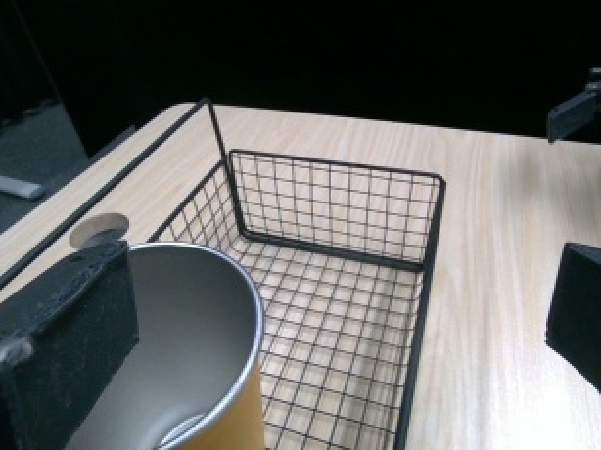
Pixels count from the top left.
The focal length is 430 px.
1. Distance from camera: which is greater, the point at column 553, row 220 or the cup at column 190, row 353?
the point at column 553, row 220
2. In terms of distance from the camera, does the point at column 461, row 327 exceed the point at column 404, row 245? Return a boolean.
false
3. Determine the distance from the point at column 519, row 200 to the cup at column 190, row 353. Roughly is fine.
~294 millimeters
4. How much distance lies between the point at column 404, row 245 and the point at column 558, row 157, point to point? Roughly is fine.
Around 200 millimeters.
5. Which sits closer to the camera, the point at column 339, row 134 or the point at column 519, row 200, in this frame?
I'd say the point at column 519, row 200.
